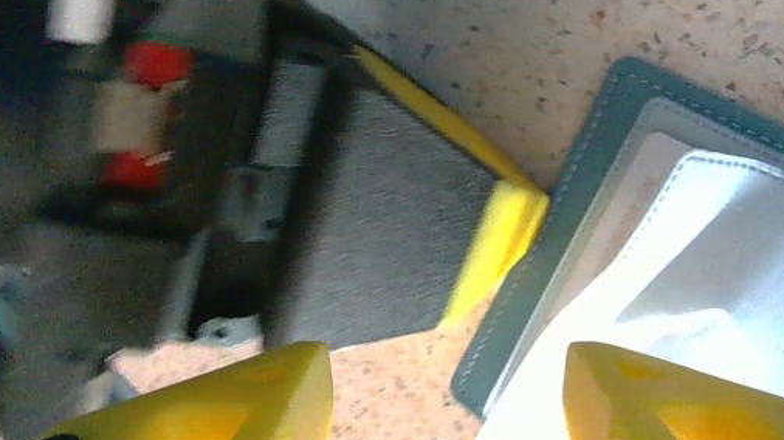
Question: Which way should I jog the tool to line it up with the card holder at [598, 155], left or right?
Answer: Easy: right.

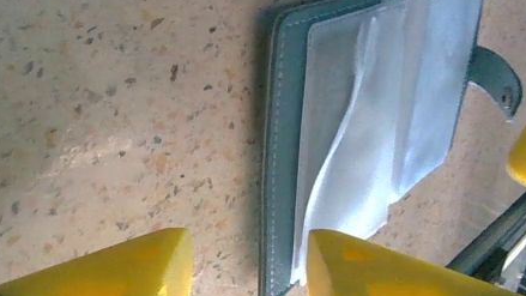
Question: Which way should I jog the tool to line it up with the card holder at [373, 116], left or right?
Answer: Easy: right.

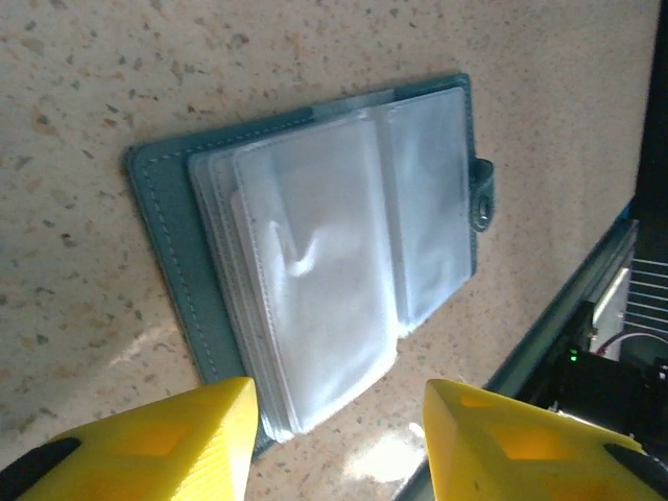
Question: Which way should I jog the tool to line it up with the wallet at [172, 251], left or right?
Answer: Easy: left.

